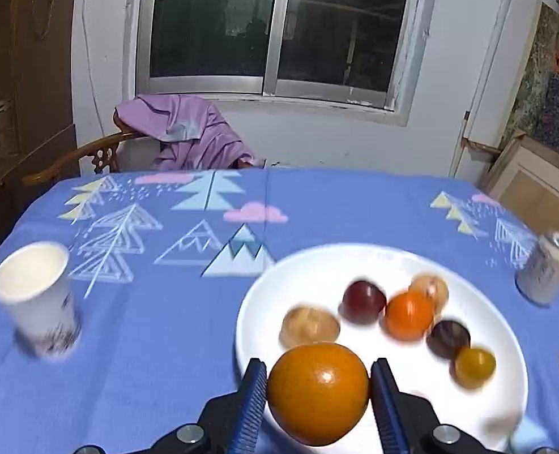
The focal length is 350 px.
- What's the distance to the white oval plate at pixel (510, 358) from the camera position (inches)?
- 9.9 inches.
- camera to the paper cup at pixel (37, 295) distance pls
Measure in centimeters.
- 20.9 centimeters.
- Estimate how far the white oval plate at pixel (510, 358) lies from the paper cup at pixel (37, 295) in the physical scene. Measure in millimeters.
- 401 millimeters.
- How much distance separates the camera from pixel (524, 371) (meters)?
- 0.229 meters.
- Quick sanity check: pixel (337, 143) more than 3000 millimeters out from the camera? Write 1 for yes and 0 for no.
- 0
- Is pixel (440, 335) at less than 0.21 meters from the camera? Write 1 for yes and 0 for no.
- 0
